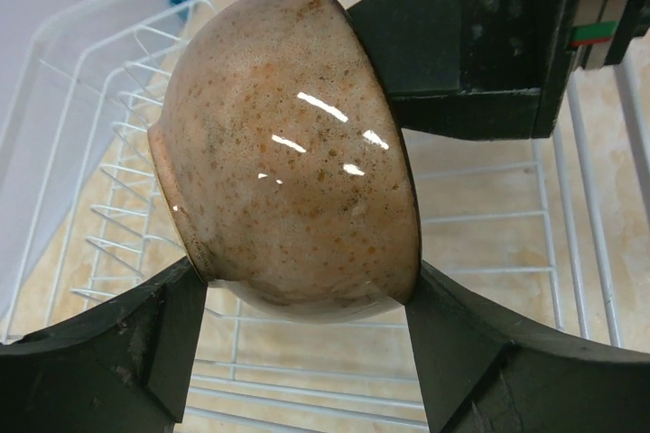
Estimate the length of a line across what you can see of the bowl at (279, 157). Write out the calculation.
Real size ~ 6.8 cm
Opposite edges: (169, 210), (396, 123)
Size in pixels = sqrt((396 - 169)**2 + (210 - 123)**2) = 243 px
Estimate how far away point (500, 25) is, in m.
0.100
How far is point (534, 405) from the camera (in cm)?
6.2
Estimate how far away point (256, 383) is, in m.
0.279
